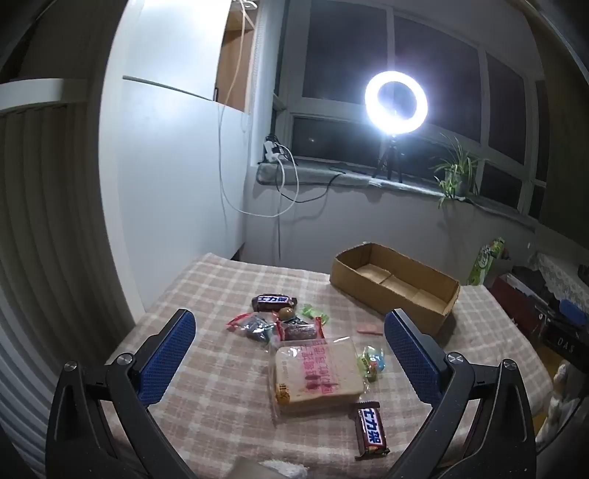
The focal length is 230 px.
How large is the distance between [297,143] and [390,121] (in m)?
0.859

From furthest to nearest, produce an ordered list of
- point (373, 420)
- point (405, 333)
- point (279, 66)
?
point (279, 66) → point (373, 420) → point (405, 333)

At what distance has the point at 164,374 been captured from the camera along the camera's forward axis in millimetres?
69

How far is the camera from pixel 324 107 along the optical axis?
4.343ft

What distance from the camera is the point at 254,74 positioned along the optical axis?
672 millimetres

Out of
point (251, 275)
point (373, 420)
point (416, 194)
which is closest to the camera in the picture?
point (373, 420)

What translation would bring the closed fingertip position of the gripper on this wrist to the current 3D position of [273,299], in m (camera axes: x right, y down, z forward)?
(-0.029, 0.061, 0.260)

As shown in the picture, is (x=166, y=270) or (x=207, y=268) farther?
(x=207, y=268)

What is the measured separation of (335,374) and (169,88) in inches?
20.24

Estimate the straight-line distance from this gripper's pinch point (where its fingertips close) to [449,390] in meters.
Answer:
0.098

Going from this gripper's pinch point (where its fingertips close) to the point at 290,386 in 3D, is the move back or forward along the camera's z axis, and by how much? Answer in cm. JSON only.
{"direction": "forward", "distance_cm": 8.2}

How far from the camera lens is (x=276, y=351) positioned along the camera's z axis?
0.274m

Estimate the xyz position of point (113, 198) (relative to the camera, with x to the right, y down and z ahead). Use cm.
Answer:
(-24.5, -6.5, 23.8)

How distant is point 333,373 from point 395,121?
900 millimetres

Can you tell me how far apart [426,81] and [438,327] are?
5.723ft

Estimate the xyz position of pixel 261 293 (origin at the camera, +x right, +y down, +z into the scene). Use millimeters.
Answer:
(-55, 94, 428)

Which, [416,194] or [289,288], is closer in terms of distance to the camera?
[289,288]

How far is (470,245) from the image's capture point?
2.649ft

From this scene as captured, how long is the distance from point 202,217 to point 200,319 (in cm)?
28.8

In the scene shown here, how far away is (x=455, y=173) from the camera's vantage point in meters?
0.686

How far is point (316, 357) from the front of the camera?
0.245 metres

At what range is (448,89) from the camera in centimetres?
109.7

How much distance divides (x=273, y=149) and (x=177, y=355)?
3.275 feet

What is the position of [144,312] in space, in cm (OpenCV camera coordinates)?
(-26.1, 12.0, 33.2)

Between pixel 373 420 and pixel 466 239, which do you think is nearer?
pixel 373 420

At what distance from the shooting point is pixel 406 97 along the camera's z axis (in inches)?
27.17

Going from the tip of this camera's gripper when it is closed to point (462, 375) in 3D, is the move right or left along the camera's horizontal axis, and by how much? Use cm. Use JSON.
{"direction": "right", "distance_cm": 5.9}
